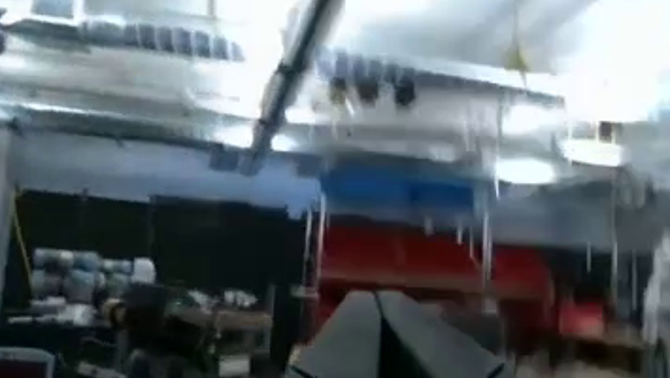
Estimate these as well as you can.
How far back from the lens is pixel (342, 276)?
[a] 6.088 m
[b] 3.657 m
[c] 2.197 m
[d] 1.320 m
b
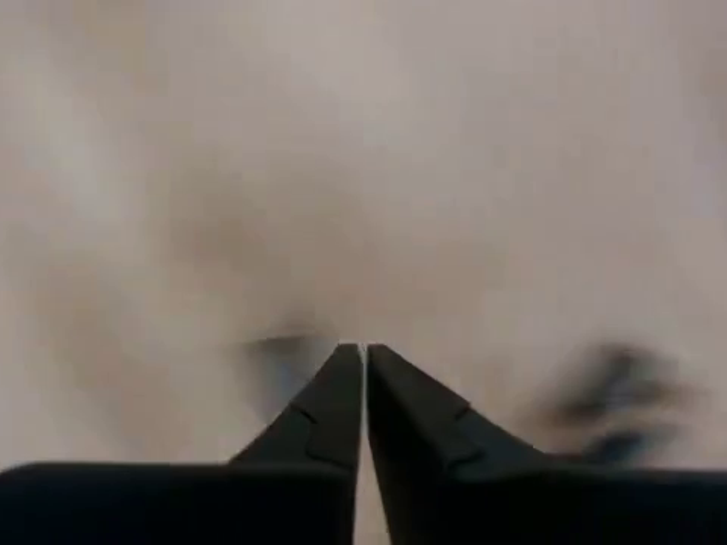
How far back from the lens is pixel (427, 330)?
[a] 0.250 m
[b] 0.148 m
b
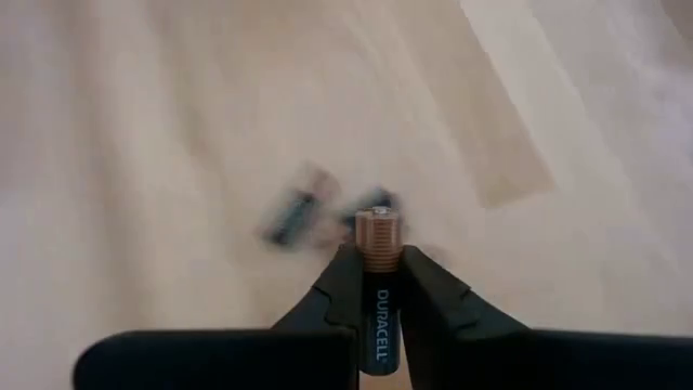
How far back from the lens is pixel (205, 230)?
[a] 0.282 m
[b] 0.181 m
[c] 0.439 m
b
